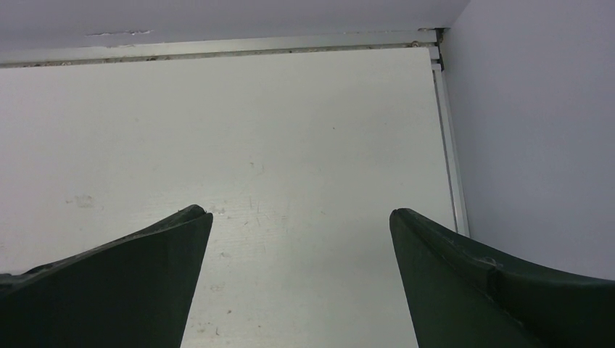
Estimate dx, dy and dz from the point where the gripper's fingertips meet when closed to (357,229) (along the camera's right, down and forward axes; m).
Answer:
(0.074, 0.058, 0.279)

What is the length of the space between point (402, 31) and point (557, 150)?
290 mm

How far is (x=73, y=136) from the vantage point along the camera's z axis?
1.458 ft

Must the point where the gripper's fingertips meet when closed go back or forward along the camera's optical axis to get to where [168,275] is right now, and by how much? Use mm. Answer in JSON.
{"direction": "back", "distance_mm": 43}

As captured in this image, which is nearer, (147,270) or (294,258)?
(147,270)

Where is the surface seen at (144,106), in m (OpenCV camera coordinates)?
(-0.233, -0.098, 0.454)

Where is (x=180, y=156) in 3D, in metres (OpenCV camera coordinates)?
(-0.175, -0.024, 0.442)

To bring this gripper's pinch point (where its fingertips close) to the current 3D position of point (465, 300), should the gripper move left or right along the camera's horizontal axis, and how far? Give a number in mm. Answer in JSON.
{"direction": "right", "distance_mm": 45}

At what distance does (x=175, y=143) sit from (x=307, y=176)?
0.193 m

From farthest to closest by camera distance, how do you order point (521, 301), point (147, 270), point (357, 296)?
point (357, 296) > point (147, 270) > point (521, 301)

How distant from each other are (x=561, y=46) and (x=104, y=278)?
1.279ft

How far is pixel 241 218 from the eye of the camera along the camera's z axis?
428 millimetres

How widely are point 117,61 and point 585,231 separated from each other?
606 mm

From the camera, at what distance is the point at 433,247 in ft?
0.335

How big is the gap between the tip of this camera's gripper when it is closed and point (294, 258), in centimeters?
28.7

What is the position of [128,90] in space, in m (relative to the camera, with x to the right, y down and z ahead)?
(-0.259, -0.122, 0.458)

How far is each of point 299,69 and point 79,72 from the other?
0.328 m

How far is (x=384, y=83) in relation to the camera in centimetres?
46.6

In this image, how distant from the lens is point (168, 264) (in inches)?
4.17

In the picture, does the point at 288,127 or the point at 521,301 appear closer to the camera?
the point at 521,301

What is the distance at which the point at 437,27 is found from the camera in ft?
1.608

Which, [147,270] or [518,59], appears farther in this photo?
[518,59]

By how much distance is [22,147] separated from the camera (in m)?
0.441

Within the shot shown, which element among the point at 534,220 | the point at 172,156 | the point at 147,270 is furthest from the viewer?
the point at 172,156

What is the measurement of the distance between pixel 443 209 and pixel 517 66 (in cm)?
19.6

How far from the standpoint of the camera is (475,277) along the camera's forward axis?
0.078 metres

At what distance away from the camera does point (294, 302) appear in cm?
41.0
